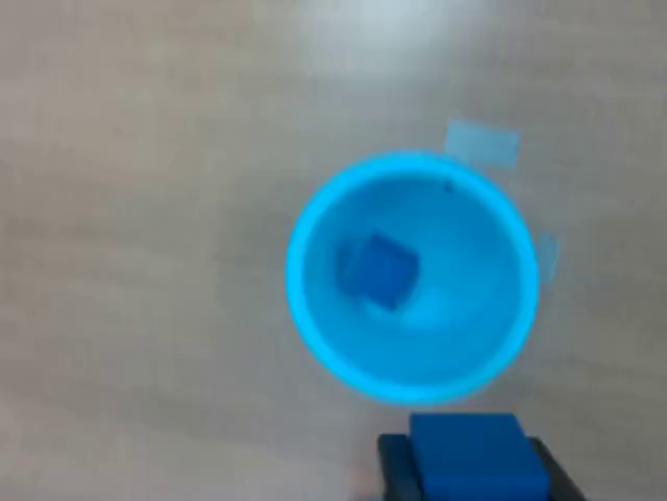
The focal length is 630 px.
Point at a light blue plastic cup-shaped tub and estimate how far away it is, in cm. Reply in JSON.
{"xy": [439, 347], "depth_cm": 30.0}
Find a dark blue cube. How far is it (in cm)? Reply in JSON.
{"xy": [471, 456], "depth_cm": 13.2}
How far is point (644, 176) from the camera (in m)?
0.294
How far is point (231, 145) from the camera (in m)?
0.334
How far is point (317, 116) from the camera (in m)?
0.320
